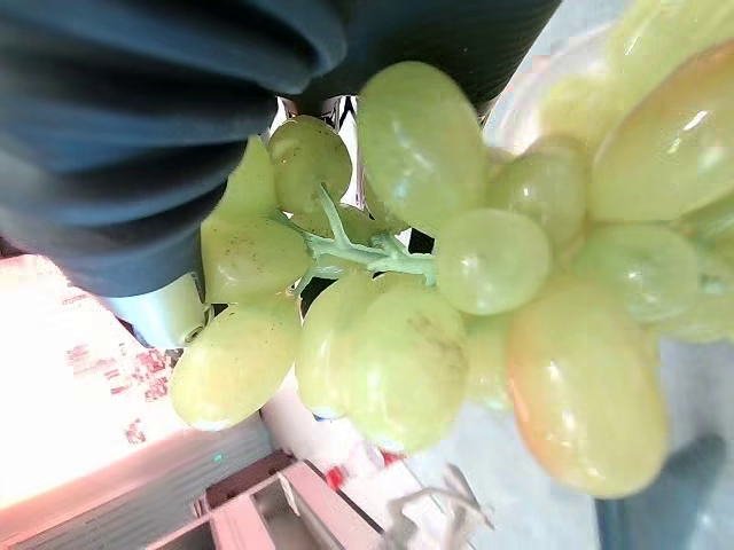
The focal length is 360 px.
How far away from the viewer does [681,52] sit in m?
0.066

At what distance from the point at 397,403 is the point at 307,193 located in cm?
5.8

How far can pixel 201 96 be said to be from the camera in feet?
0.167

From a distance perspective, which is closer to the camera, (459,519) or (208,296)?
(208,296)

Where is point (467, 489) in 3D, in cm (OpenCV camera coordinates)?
(21.9, 37.0, 67.9)

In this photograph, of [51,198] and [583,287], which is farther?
[583,287]

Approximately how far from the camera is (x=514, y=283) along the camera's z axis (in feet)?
0.238

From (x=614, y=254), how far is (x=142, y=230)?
0.296 feet

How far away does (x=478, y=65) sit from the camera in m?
0.072

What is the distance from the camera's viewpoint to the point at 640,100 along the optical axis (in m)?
0.072

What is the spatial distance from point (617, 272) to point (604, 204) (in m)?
0.015

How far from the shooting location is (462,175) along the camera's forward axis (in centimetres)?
7.5

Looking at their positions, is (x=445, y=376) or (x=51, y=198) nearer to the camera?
(x=51, y=198)

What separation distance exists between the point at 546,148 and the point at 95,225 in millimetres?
86

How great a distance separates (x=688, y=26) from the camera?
2.59 inches

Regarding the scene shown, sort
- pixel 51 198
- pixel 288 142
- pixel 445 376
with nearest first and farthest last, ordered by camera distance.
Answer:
1. pixel 51 198
2. pixel 445 376
3. pixel 288 142

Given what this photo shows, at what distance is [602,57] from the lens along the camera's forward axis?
0.263ft

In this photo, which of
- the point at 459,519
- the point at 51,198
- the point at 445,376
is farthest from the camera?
the point at 459,519

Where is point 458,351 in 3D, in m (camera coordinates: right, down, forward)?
(0.023, 0.012, 0.076)

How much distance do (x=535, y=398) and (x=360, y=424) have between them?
0.035m

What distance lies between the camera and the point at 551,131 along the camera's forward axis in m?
0.085

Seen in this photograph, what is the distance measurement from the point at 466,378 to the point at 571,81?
73 millimetres

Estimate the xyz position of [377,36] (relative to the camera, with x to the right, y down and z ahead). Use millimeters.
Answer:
(5, -45, 65)
